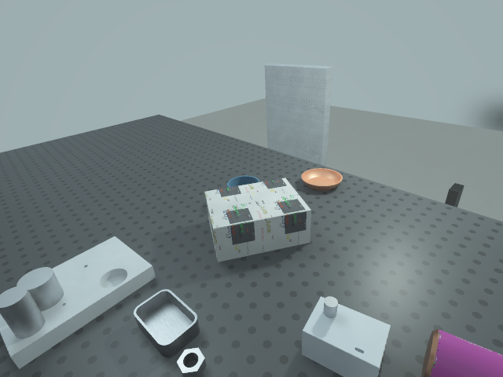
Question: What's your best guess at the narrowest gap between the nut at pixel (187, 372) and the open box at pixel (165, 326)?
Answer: about 15 millimetres

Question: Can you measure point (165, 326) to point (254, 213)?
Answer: about 246 millimetres

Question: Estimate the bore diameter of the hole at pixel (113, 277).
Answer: about 46 millimetres

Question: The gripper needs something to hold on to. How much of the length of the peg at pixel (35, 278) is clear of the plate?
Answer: about 47 millimetres

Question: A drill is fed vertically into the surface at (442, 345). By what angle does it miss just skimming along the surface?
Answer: about 79 deg

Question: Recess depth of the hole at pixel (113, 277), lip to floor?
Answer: about 16 millimetres

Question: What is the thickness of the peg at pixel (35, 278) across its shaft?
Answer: about 49 millimetres

